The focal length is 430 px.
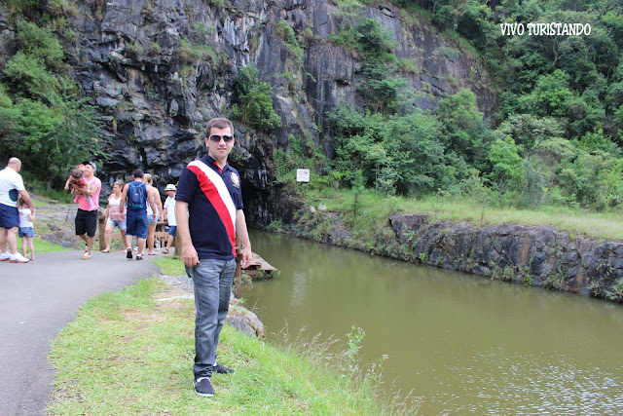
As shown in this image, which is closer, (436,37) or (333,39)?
(333,39)

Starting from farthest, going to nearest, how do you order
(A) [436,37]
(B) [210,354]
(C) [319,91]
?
(A) [436,37], (C) [319,91], (B) [210,354]

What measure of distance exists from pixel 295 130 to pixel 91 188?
2042 cm

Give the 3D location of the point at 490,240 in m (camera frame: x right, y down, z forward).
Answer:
(6.62, 1.19, 15.98)

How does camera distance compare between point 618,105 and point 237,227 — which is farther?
point 618,105

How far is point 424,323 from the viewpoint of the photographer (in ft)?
31.6

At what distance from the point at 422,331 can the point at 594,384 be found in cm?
308

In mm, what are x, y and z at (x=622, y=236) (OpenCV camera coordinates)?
(9546, 866, 13242)

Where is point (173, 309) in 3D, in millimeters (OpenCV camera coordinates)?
(-1750, 1286, 5480)

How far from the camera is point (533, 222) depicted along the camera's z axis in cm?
1548

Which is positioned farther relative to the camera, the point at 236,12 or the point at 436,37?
the point at 436,37

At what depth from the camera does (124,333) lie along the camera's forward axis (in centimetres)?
421

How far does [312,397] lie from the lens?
355 cm

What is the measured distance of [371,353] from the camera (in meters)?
7.59

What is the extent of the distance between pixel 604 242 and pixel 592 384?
819cm

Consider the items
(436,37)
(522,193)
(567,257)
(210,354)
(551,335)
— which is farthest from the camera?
(436,37)

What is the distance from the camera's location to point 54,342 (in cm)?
370

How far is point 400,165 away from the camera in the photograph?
26781mm

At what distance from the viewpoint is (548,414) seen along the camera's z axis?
5.86 metres

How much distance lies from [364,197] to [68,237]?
51.2 feet

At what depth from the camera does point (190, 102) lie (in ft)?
71.4

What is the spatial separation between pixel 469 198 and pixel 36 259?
1965 cm

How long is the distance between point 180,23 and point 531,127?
25482 millimetres
